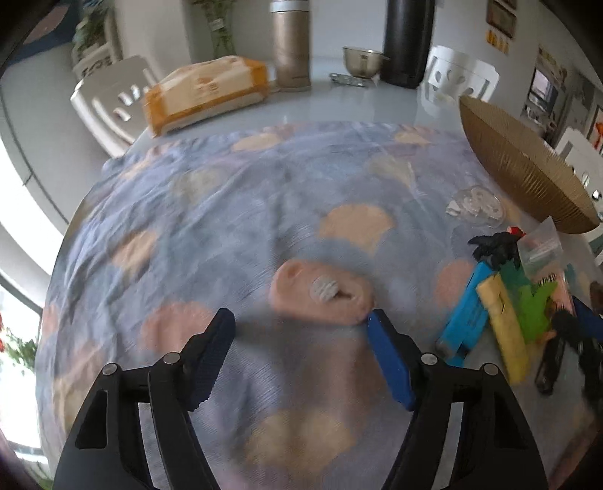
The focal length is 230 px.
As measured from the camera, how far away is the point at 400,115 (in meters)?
0.294

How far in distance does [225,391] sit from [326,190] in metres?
0.157

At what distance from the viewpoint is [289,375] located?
10.5cm

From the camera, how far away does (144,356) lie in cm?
10.5

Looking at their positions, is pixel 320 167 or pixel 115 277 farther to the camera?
pixel 320 167

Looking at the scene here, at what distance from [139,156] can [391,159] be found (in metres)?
0.307

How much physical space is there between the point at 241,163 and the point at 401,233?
0.154 m

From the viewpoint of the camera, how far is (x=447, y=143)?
0.805ft

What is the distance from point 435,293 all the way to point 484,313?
0.124ft

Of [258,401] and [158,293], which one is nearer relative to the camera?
[258,401]

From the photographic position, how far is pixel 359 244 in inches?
5.93

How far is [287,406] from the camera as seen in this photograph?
9.5 cm

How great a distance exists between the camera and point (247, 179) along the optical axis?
0.189m

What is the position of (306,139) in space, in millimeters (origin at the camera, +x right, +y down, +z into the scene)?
(9, -120, 228)

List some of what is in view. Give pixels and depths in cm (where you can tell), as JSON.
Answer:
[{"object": "tissue pack", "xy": [205, 92], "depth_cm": 25.2}, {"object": "gold flask", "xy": [290, 45]}, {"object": "shell-patterned cloth", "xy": [226, 196], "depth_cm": 17.7}]

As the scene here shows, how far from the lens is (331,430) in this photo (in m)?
0.088

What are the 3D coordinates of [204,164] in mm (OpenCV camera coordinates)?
(-94, -87, 206)

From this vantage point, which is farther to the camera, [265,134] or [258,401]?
[265,134]
